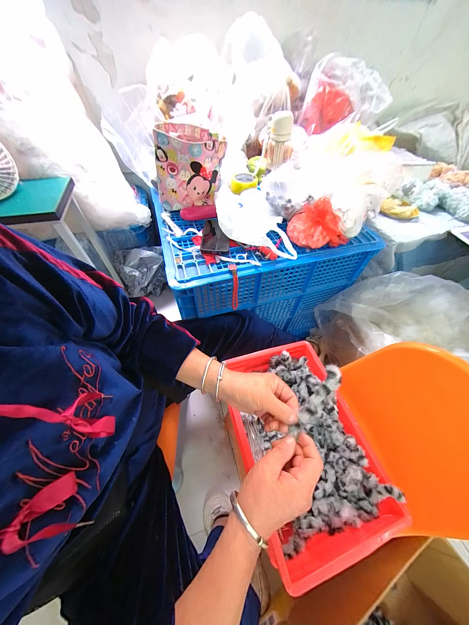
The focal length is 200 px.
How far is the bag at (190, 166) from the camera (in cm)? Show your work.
Endpoints: (180, 123), (180, 210)
Real size ≈ 28.3 cm
Size in the image = 210 − 123 = 87 px
Distance = focal length × real size / size in the image = 200 × 28.3 / 87 = 65.1 cm
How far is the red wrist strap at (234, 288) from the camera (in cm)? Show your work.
Endpoints: (232, 263), (236, 309)
Real size ≈ 12.6 cm
Size in the image = √((236 − 232)² + (309 − 263)²) = 46 px
Distance = focal length × real size / size in the image = 200 × 12.6 / 46 = 54.8 cm
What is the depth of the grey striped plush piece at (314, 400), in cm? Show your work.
Endpoints: (338, 367), (294, 437)
Real size ≈ 12.0 cm
Size in the image = √((338 − 294)² + (437 − 367)²) = 83 px
Distance = focal length × real size / size in the image = 200 × 12.0 / 83 = 28.9 cm
